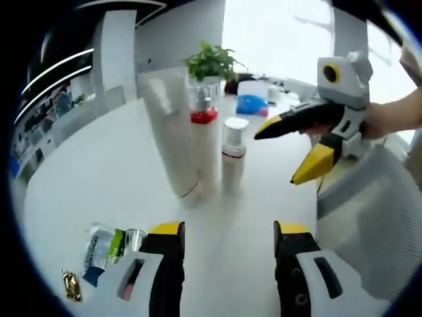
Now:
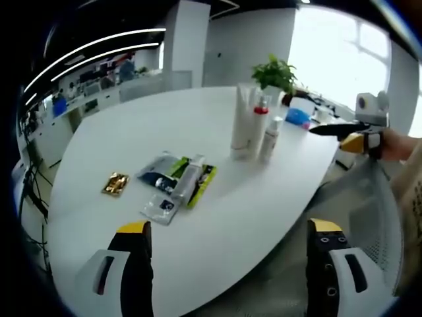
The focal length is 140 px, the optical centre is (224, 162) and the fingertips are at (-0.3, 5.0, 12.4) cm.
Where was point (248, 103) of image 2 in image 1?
[171, 109]
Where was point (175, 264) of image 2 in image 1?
out of view
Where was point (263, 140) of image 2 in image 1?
[222, 165]
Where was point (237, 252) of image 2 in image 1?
out of view
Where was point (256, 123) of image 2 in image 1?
[202, 139]
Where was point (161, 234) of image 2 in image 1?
out of view
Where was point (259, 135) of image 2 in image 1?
[212, 156]
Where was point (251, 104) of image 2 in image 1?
[183, 111]
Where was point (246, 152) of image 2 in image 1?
[200, 189]
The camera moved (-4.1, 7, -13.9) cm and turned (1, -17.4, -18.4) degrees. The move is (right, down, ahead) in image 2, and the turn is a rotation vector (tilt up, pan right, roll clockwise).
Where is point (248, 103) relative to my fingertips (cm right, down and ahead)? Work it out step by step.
Same point in image 1: (171, 109)
Lens distortion: too large to triangulate
Depth by eye ≈ 27.1 cm
Right of the camera ≈ 4.9 cm
Down from the camera ≈ -12.3 cm
From the fingertips = (right, down, depth) − fingertips = (4.9, -12.3, 27.1) − (-0.3, 5.0, 12.4) = (5.2, -17.3, 14.7) cm
Would closing now pinch that exact spot? no
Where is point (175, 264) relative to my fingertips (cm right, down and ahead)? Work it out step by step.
Same point in image 1: out of view, so can't triangulate
Depth by eye ≈ 15.4 cm
Right of the camera ≈ -7.2 cm
Down from the camera ≈ 14.8 cm
From the fingertips = (right, down, depth) − fingertips = (-7.2, 14.8, 15.4) − (-0.3, 5.0, 12.4) = (-6.9, 9.8, 3.0) cm
Would closing now pinch that exact spot? no
